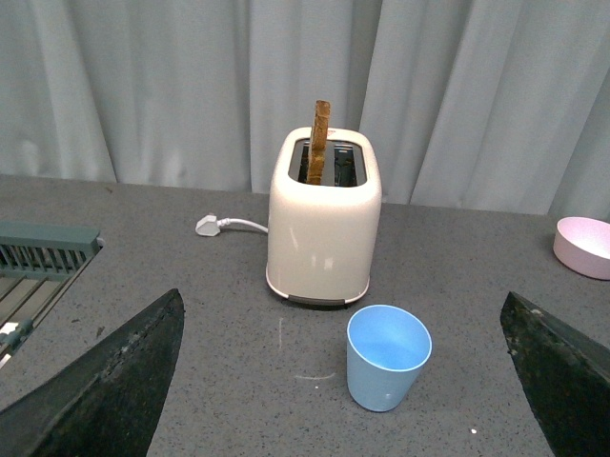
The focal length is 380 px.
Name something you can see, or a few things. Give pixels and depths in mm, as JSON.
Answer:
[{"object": "dark rack", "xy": [38, 256], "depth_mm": 599}]

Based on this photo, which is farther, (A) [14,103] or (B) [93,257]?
(A) [14,103]

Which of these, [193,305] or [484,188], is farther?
[484,188]

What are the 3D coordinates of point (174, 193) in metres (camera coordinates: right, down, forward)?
(-0.247, -0.077, 0.725)

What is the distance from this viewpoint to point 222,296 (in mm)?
498

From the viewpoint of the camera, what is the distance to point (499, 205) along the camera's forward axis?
715mm

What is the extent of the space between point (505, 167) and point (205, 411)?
2.027 feet

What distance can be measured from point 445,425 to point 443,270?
25.1cm

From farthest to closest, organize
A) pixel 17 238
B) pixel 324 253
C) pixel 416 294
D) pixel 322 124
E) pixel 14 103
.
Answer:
1. pixel 14 103
2. pixel 17 238
3. pixel 416 294
4. pixel 324 253
5. pixel 322 124

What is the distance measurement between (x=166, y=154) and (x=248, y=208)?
0.646 ft

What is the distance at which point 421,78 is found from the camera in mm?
606

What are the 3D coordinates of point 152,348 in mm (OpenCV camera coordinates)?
(-33, 25, 82)

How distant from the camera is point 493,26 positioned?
1.768 feet

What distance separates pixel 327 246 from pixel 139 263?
0.291 m

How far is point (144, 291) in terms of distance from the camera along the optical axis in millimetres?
499

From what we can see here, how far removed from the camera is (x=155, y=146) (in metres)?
0.719

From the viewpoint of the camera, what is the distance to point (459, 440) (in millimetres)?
356

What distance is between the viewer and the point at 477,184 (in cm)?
69.7
